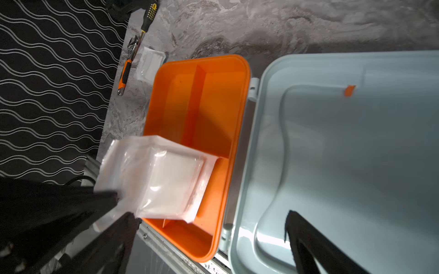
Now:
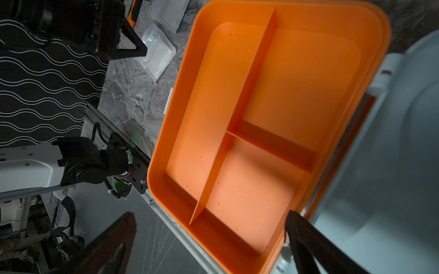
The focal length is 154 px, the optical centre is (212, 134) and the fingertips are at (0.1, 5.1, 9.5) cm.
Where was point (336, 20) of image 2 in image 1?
[228, 64]
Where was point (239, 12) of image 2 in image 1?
[181, 68]
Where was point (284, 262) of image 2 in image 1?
[225, 232]
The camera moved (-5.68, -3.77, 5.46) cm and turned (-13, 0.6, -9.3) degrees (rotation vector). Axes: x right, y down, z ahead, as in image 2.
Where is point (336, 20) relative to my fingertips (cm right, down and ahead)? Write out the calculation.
Same point in image 1: (228, 64)
Lens distortion: small
Without the rotation = (228, 64) rotated by (13, -0.6, 9.3) degrees = (244, 21)
Disparity in x = 244 - 336 = -92 px
Pixels from centre = 244 - 212 = 32 px
Depth = (focal length * move right - pixels from centre * move ahead) / disparity = (154 * (-5.68) - 32 * 5.46) / (-92) = (-874.72 - 174.72) / (-92) = -1049.44 / (-92) = 11.4 cm
Right of the camera ~ 9.3 cm
Down from the camera ~ -7.9 cm
From the fingertips = (right, down, depth) - fingertips = (9.3, -7.9, 11.4) - (0.1, 5.1, 9.5) = (9.2, -13.0, 1.9) cm
If I closed now, would that point be between the fingertips? no
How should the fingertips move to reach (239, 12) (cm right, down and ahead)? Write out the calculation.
Same point in image 1: (181, 68)
Lens distortion: small
Without the rotation = (181, 68) rotated by (13, -0.6, 9.3) degrees = (191, 16)
Disparity in x = 191 - 239 = -48 px
Pixels from centre = 191 - 212 = -21 px
Depth = (focal length * move right - pixels from centre * move ahead) / disparity = (154 * (-5.68) - (-21) * 5.46) / (-48) = (-874.72 - (-114.66)) / (-48) = -760.06 / (-48) = 15.8 cm
Right of the camera ~ 2.7 cm
Down from the camera ~ -11.7 cm
From the fingertips = (right, down, depth) - fingertips = (2.7, -11.7, 15.8) - (0.1, 5.1, 9.5) = (2.6, -16.8, 6.3) cm
If I closed now, would that point be between the fingertips? no
